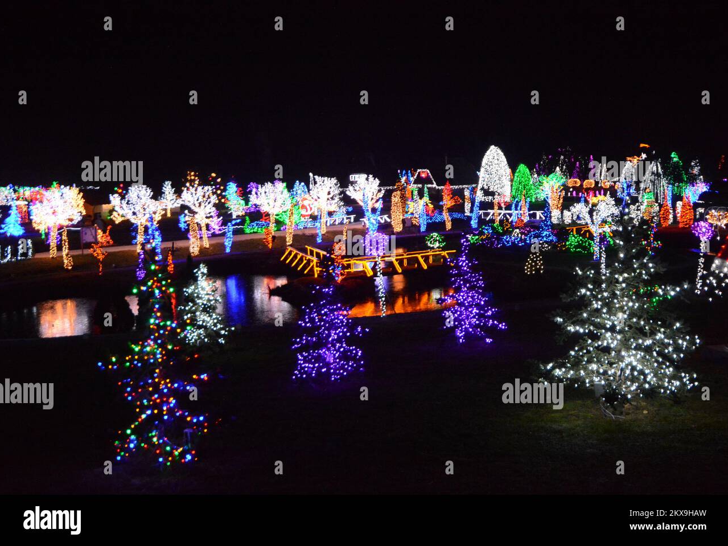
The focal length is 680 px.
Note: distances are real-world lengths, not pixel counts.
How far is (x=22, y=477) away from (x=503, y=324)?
9161 millimetres

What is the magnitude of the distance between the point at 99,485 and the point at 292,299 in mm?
15300

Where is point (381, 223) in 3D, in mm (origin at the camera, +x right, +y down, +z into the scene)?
(1145, -3215, 44217)

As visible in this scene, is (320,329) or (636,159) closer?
(320,329)

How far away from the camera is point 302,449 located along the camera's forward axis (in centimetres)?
784

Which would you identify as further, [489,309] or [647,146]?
[647,146]

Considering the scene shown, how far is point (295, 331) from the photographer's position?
1403 cm

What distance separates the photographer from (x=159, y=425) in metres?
7.43

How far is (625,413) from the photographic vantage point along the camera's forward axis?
880cm

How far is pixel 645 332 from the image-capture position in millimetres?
9081

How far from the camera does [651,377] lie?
878 cm

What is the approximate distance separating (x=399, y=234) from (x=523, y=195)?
8919 millimetres

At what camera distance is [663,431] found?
8.14m

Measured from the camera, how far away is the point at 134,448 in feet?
24.2

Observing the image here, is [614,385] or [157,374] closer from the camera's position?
[157,374]

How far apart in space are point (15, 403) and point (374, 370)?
17.6ft

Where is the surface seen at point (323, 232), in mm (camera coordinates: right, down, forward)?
(-2260, -2261, 37565)

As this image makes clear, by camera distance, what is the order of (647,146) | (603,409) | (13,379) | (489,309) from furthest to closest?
(647,146), (489,309), (13,379), (603,409)

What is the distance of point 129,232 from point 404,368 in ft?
109

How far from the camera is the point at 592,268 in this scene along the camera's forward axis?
9.64 meters

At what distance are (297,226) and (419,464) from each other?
3367 cm

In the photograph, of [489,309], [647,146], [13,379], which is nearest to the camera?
[13,379]

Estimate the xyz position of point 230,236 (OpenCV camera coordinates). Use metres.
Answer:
(-6.59, -1.80, 33.57)
